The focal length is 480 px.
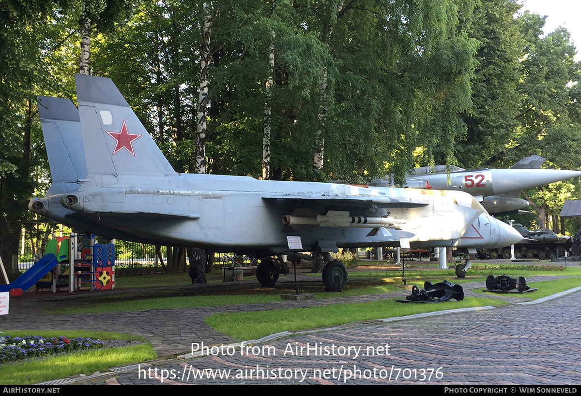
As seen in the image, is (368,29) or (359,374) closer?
(359,374)

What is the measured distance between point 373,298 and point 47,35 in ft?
50.5

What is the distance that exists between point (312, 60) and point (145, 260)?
80.2 ft

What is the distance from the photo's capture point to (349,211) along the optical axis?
47.2 ft

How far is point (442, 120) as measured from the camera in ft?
65.3

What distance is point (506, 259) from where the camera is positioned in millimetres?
36312

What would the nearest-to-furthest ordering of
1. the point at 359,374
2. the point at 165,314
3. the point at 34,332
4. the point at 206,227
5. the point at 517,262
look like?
the point at 359,374
the point at 34,332
the point at 165,314
the point at 206,227
the point at 517,262

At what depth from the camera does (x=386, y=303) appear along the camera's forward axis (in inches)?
442

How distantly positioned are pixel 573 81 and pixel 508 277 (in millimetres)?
34008

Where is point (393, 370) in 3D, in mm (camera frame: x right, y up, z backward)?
(1178, -1964, -5418)

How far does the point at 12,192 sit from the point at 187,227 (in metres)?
11.5

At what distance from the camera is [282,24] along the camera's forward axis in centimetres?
1588

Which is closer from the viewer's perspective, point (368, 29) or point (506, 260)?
point (368, 29)

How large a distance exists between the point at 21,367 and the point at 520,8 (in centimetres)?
3834

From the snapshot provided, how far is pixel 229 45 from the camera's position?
2231 centimetres

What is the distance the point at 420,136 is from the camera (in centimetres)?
1966

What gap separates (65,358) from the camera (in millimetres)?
5816

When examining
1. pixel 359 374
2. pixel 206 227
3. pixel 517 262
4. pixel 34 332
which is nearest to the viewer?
pixel 359 374

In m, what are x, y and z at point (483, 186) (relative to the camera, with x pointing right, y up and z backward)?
(9.42, 0.57, -23.14)

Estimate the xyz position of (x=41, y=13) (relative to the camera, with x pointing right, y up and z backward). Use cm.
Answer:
(-529, 393, -1009)

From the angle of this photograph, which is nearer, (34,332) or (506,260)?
(34,332)

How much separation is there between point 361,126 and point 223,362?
45.0 feet

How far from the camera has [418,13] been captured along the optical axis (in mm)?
17797
